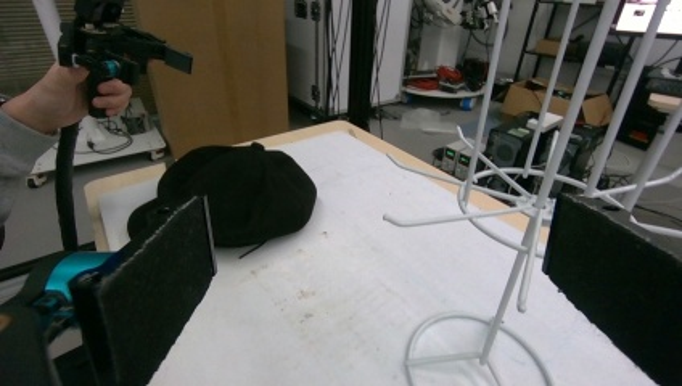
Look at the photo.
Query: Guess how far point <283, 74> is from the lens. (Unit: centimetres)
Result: 214.3 centimetres, roughly.
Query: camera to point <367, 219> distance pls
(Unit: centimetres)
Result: Estimated at 53.8 centimetres.
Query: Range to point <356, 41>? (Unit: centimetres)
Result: Depth: 144.0 centimetres.
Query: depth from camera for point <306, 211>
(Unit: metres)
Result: I'd say 0.480 metres.
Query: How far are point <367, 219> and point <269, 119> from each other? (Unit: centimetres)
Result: Best guess: 184.3 centimetres.
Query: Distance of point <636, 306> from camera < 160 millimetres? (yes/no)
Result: Yes
